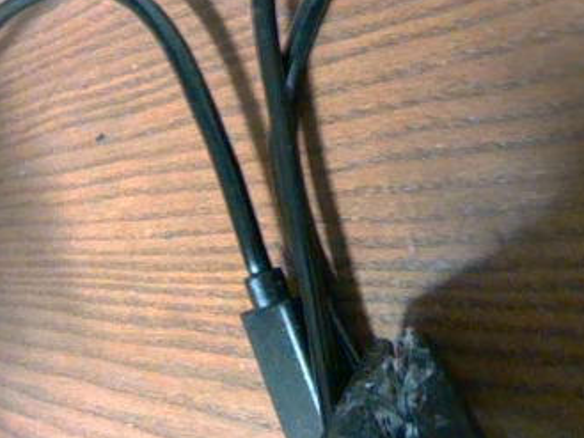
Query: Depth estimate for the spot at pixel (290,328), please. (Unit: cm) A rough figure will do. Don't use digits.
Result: Eleven centimetres
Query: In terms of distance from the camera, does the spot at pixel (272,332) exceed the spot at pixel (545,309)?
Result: Yep
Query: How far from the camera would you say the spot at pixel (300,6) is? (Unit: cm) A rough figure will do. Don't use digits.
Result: Ten centimetres
